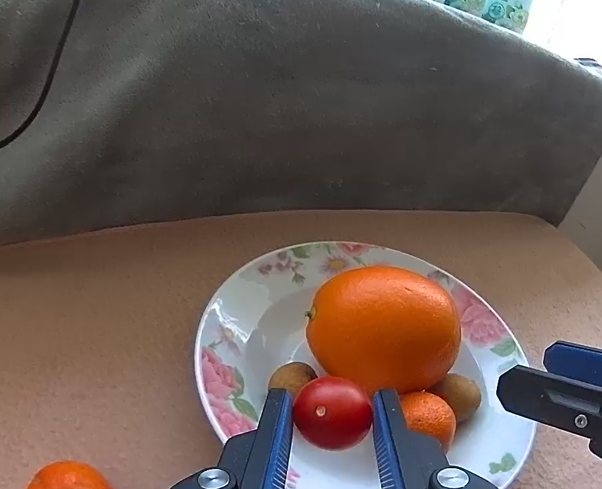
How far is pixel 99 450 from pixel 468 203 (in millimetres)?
354

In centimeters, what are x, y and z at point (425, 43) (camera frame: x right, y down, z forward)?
(8.1, -14.0, 24.9)

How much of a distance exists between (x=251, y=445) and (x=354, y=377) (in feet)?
0.31

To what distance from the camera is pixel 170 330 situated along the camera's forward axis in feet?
0.72

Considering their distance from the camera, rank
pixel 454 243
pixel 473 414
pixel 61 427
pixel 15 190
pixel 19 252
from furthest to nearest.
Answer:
pixel 454 243 → pixel 19 252 → pixel 15 190 → pixel 473 414 → pixel 61 427

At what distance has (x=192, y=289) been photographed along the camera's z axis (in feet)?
0.81

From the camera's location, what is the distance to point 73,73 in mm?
196

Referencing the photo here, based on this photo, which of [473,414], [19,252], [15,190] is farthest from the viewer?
[19,252]

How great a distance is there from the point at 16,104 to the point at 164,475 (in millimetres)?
218

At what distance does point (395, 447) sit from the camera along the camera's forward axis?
0.272 ft

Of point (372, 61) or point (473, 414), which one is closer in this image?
point (473, 414)

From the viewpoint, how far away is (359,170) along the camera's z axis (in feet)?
1.00

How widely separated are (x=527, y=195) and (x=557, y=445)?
271mm

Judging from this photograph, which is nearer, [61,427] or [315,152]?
[61,427]

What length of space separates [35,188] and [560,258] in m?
0.45

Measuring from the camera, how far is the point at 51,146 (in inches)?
8.05

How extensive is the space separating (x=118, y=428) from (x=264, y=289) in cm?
10.8

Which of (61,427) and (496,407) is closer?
(61,427)

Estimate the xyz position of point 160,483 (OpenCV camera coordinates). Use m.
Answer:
(-0.064, 0.102, 0.150)

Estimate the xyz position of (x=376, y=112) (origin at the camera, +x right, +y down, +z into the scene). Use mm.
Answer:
(51, -93, 274)

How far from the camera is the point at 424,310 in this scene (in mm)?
175

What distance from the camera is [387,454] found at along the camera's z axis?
8.3 centimetres

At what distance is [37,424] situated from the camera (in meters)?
0.16
